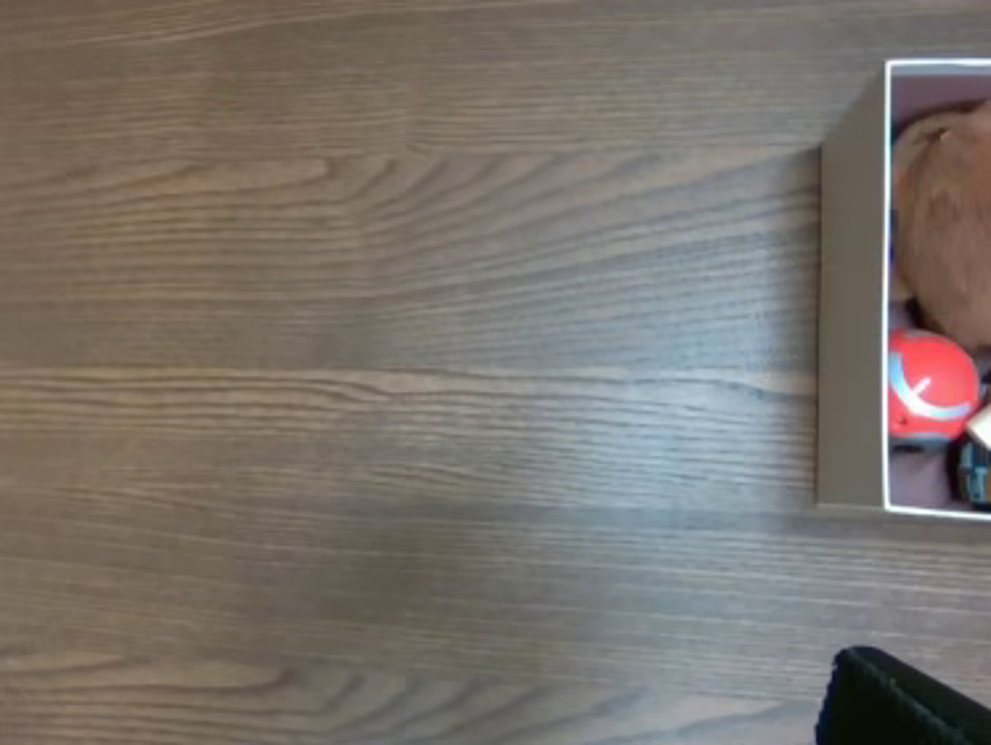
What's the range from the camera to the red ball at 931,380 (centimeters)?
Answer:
about 37.3 cm
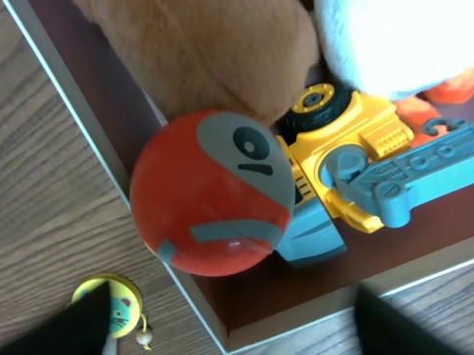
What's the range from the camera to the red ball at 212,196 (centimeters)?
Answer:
about 9.2 cm
